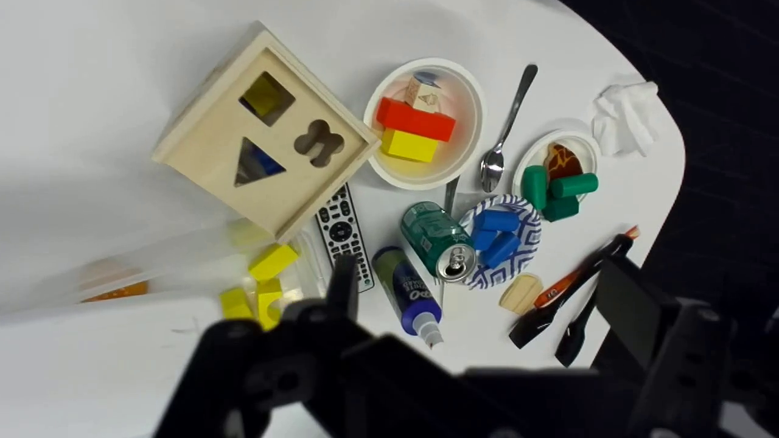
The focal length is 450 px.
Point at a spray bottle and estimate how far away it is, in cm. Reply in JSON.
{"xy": [405, 292], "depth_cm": 53.5}
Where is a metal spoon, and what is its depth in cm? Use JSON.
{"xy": [492, 166], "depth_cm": 60.4}
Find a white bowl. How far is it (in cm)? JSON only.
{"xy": [468, 115], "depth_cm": 53.6}
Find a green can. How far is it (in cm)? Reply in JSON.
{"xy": [434, 234], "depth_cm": 53.8}
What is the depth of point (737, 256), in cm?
221.9
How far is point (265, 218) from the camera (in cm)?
41.2
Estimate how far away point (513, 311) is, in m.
0.777
